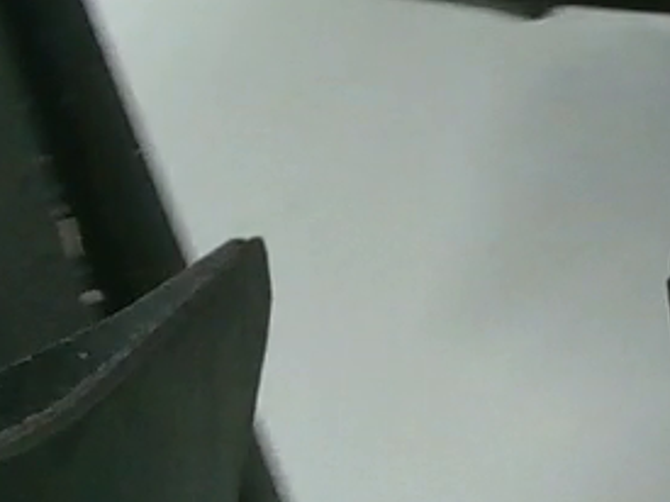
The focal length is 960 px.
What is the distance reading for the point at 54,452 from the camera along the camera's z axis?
0.081 metres

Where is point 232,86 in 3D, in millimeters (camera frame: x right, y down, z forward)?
(-35, -58, 338)

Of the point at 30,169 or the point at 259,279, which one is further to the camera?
the point at 30,169

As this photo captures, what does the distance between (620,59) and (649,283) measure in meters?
0.065

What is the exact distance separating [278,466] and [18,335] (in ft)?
0.391

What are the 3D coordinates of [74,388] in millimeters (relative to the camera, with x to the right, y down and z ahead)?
(-23, 12, 94)

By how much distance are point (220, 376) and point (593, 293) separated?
0.528ft

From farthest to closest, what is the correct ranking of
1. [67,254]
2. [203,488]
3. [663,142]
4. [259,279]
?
[67,254] → [663,142] → [259,279] → [203,488]

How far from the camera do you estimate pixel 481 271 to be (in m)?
0.283

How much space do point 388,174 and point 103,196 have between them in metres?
0.124

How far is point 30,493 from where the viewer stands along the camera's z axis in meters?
0.078

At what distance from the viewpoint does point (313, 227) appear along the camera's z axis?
1.036 ft

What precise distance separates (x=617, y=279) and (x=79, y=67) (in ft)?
0.753

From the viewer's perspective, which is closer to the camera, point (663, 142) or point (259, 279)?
point (259, 279)

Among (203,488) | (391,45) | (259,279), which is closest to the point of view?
(203,488)

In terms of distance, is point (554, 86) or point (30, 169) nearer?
point (554, 86)

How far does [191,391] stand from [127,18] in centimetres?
28.0

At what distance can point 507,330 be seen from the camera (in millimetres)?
277

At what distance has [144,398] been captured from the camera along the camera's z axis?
0.101 meters

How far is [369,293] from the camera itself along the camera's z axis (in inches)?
11.94

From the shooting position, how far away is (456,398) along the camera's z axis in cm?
28.4

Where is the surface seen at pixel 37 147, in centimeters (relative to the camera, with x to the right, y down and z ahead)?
(-11.2, -4.1, 38.1)

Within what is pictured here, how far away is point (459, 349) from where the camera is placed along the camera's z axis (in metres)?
0.285
